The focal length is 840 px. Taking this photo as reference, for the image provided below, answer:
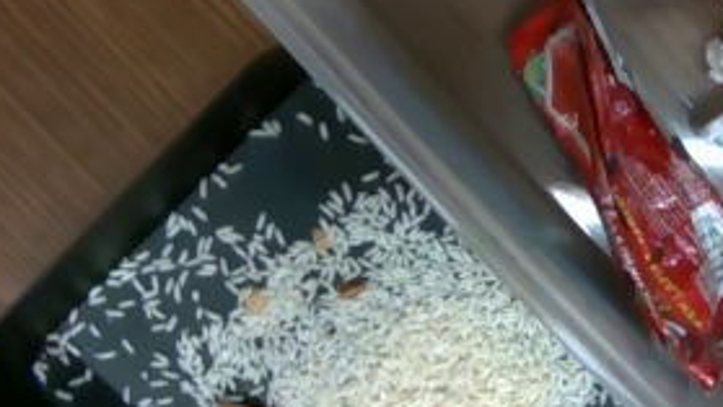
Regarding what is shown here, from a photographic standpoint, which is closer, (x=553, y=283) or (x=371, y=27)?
(x=553, y=283)

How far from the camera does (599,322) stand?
0.759 ft

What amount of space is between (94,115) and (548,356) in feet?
0.606

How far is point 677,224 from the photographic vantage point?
27.4cm

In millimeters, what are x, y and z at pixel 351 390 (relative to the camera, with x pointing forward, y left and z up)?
(325, 3, -70)

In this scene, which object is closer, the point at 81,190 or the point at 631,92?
the point at 631,92

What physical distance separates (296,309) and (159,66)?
0.099m

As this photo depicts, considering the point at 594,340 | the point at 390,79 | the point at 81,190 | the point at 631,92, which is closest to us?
the point at 594,340

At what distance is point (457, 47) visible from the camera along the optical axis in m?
0.298

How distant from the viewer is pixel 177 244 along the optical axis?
32.5cm

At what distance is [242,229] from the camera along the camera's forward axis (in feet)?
1.051

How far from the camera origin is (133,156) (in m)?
0.325

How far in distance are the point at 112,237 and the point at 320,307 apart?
7.7 cm

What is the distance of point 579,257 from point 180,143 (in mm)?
147

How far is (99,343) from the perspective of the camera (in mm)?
338

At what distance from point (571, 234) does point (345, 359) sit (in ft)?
0.317

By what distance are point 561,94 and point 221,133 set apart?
0.121 m

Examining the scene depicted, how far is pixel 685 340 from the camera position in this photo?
25.9cm

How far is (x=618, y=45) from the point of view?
0.289 metres

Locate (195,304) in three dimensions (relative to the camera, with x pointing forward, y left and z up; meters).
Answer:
(0.329, 0.058, -0.037)

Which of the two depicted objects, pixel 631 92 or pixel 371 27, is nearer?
pixel 631 92

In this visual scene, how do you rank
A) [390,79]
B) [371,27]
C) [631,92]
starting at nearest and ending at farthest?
1. [390,79]
2. [631,92]
3. [371,27]

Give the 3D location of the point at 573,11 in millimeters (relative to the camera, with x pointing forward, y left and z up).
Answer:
(264, -68, 62)
